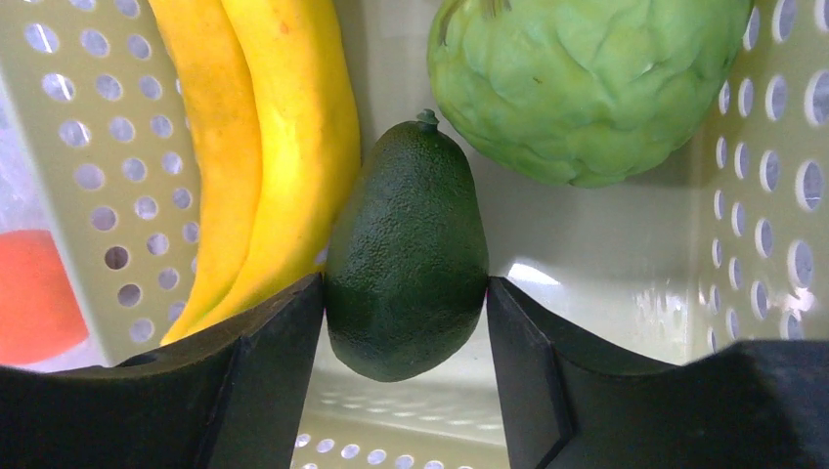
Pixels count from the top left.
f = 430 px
If the robot picked up the basket near (753, 195), would it need to carry it left or right to reach the dark green avocado?
1. left
2. right
1

Robot gripper fingers open to 10 cm: is the dark green avocado narrow enough to fit between them?
1. Yes
2. No
1

